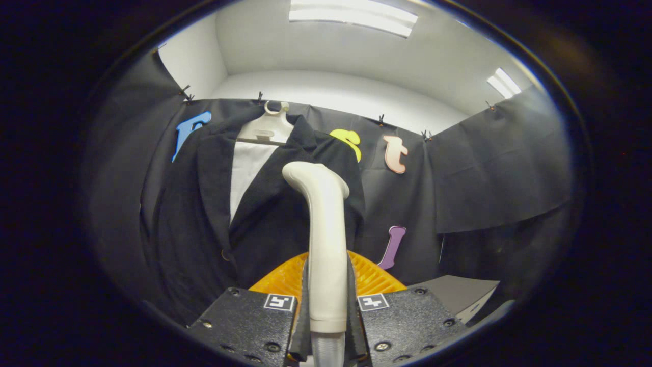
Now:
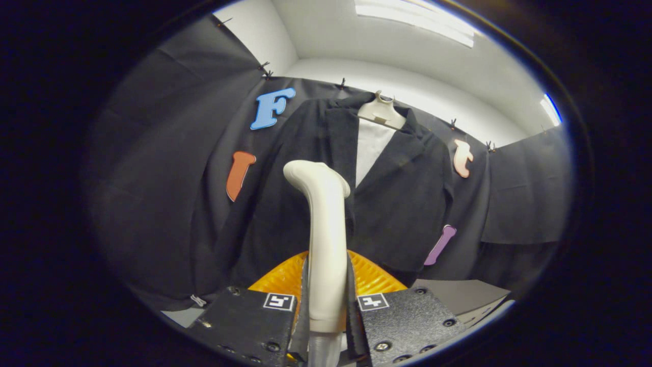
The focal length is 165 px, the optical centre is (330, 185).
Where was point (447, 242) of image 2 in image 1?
[400, 242]
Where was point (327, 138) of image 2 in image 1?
[196, 174]
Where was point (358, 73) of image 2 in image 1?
[284, 83]
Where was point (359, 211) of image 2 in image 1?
[239, 253]
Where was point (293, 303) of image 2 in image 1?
on the gripper
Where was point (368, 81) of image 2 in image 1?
[292, 91]
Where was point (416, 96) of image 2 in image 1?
[341, 98]
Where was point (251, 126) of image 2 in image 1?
[172, 159]
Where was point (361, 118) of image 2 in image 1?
[240, 141]
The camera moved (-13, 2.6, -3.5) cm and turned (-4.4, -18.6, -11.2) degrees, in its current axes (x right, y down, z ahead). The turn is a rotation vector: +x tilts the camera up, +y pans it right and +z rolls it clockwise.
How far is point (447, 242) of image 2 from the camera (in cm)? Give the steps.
Match in image 1: (400, 242)
Lens distortion: too large to triangulate
Depth ≈ 73.7 cm
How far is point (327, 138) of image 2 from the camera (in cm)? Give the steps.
Match in image 1: (196, 174)
Lens distortion: too large to triangulate
Depth ≈ 30.4 cm
